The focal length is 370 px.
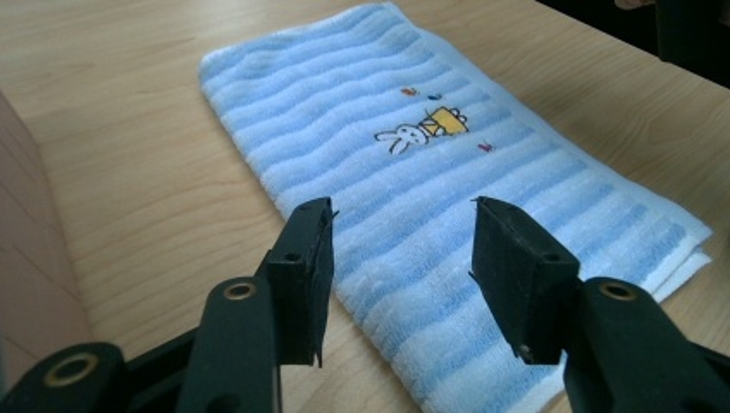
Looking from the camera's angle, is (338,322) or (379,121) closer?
(338,322)

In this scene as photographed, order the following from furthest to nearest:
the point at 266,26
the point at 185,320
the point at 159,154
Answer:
the point at 266,26 > the point at 159,154 > the point at 185,320

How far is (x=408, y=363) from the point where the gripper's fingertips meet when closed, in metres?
0.057

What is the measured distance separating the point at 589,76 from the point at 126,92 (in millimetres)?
333

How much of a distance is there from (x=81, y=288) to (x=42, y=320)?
5.5 centimetres

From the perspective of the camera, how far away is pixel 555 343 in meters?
0.073

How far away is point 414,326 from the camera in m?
0.143

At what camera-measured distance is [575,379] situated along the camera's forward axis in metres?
0.067

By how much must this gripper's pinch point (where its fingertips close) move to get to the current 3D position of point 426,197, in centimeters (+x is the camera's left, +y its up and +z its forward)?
(-1.9, 1.1, 6.7)

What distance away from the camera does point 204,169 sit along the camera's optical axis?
20.1cm

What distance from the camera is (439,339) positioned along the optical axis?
0.141 meters

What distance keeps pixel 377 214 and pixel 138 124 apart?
6.18 inches

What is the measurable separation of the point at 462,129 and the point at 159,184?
0.167m

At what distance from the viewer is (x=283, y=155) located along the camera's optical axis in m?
0.194

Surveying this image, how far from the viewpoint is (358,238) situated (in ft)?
0.540

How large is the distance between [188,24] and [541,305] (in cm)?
33.0

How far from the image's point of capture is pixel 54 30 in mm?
281

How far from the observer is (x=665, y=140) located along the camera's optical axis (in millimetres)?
243

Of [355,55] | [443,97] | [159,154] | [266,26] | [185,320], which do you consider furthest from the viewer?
[266,26]

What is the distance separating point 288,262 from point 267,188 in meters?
0.121

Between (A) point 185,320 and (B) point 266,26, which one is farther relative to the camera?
(B) point 266,26

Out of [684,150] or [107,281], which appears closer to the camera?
[107,281]

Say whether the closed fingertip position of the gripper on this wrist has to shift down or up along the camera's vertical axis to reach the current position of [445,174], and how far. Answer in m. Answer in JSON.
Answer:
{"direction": "up", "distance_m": 0.022}

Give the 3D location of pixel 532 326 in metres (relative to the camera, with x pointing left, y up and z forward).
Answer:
(-0.033, -0.024, 0.072)

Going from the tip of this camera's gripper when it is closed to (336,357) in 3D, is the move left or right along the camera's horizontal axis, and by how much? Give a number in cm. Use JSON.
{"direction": "left", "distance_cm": 2.1}

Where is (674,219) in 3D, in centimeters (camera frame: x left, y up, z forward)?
(-15.6, -0.7, 18.5)

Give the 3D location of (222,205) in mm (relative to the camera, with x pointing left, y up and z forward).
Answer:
(70, 0, 186)
